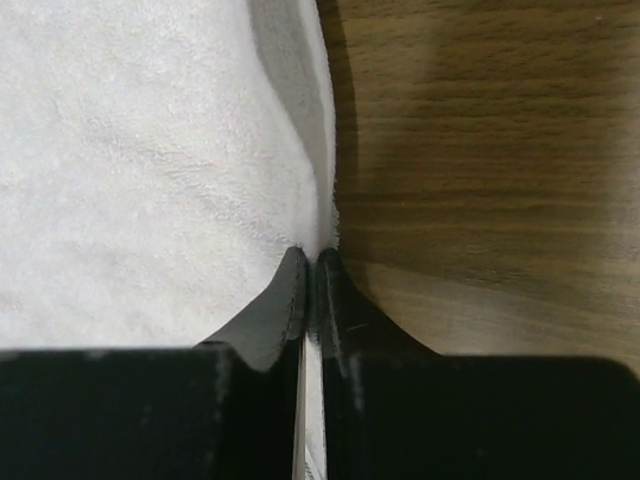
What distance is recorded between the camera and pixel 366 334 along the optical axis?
0.08 meters

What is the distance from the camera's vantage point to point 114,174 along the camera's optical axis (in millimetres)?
192

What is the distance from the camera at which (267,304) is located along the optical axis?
0.10 meters

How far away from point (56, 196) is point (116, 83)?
84 mm

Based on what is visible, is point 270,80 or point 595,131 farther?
point 270,80

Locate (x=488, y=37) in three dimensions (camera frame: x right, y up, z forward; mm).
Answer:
(40, 48, 106)

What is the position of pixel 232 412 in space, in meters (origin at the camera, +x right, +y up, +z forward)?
(-0.007, -0.014, 0.036)

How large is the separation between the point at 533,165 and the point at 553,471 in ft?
0.32

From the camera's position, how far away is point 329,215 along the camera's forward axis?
0.15m

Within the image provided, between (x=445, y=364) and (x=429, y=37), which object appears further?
(x=429, y=37)

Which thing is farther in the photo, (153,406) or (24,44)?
(24,44)

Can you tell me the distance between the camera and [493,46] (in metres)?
0.11

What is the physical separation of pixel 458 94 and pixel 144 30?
0.11 metres

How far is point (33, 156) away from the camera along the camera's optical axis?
0.702 ft

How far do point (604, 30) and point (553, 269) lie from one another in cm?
6.0

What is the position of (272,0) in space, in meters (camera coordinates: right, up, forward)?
(-0.014, 0.069, 0.129)

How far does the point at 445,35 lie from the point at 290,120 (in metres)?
0.05

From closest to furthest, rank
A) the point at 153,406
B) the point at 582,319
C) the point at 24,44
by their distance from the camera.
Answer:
1. the point at 153,406
2. the point at 582,319
3. the point at 24,44

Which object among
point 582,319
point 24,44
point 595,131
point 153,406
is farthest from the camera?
point 24,44

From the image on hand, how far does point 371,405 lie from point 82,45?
0.607 feet

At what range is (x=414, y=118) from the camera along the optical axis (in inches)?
4.84

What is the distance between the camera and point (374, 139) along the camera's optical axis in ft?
0.43

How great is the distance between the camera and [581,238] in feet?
0.39
